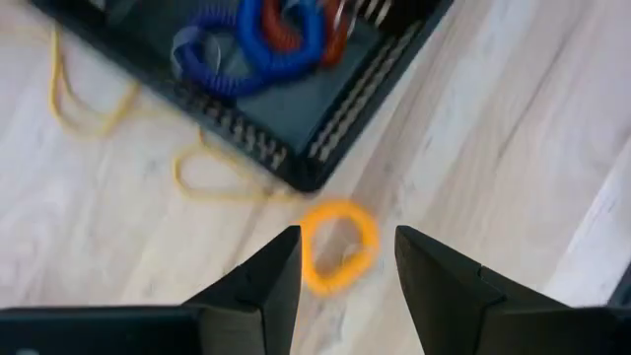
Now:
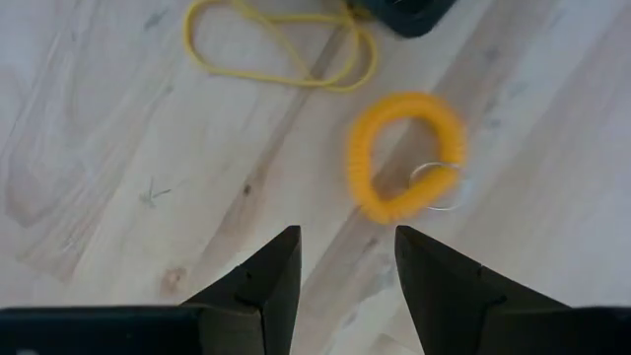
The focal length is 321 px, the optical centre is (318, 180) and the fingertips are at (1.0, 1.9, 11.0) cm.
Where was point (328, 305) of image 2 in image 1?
out of view
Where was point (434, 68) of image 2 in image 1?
[349, 182]
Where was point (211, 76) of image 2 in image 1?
[193, 199]
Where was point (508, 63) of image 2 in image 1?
[400, 172]
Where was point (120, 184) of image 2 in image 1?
[129, 282]
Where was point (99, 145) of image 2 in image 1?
[112, 255]
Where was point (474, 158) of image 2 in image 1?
[387, 239]
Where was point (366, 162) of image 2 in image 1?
[309, 249]
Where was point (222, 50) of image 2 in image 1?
[200, 181]
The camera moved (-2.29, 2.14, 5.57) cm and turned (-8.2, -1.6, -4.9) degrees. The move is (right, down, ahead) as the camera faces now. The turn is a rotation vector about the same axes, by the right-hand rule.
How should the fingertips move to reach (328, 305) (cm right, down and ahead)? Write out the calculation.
Same point in image 1: out of view, so can't triangulate
Depth by eye ≈ 15.4 cm
Right of the camera = (x - centre x) · depth / focal length = (328 - 318) · 15.4 / 321 = 0.5 cm
Down from the camera = (y - centre y) · depth / focal length = (305 - 180) · 15.4 / 321 = 6.0 cm
Offset = (right, down, depth) - fingertips = (0.5, 6.0, 15.4) - (1.0, 1.9, 11.0) = (-0.5, 4.1, 4.4) cm
Is that point where the fingertips would close? no
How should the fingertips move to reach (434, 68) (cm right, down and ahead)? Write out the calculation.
Same point in image 1: (349, 182)
Lens distortion: small
Corrected for the turn = (349, 182) rotated by (8.2, 1.6, 4.9) degrees = (360, 139)
Disparity in x = 360 - 434 = -74 px
Pixels from centre = 360 - 318 = 42 px
Depth = (focal length · move right - pixels from centre · move ahead) / disparity = (321 · (-2.29) - 42 · 5.57) / (-74) = (-735.09 - 233.94) / (-74) = -969.03 / (-74) = 13.1 cm
Right of the camera = (x - centre x) · depth / focal length = (434 - 318) · 13.1 / 321 = 4.7 cm
Down from the camera = (y - centre y) · depth / focal length = (68 - 180) · 13.1 / 321 = -4.6 cm
Offset = (right, down, depth) - fingertips = (4.7, -4.6, 13.1) - (1.0, 1.9, 11.0) = (3.7, -6.5, 2.1) cm
Is that point where the fingertips would close? no
